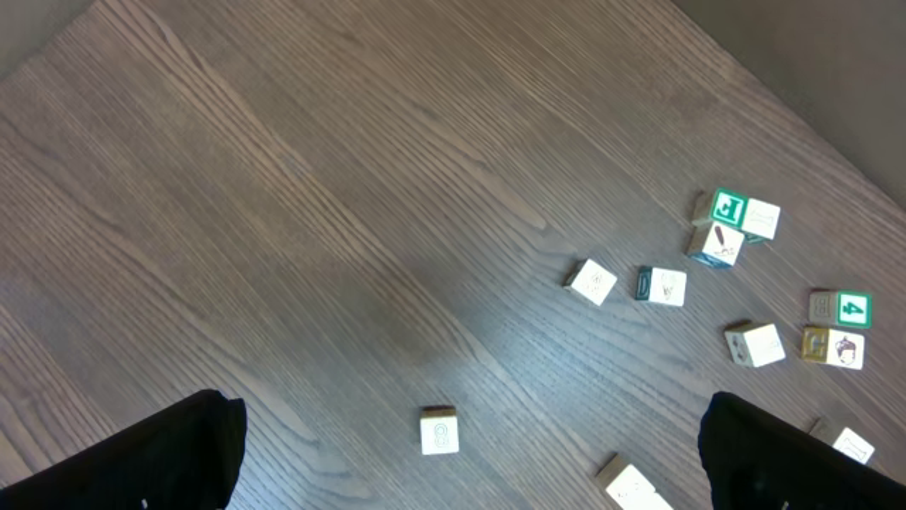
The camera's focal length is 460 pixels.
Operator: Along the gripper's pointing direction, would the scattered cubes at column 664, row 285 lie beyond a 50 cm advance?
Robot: no
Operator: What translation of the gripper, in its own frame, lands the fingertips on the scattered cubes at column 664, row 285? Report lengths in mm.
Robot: It's 185 mm right, 127 mm down and 280 mm forward in the gripper's frame.
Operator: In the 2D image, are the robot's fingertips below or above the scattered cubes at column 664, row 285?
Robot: In the 2D image, the robot's fingertips are below the scattered cubes at column 664, row 285.
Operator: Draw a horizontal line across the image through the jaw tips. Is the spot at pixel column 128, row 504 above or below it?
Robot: In the image, the spot at pixel column 128, row 504 is below the jaw tips.
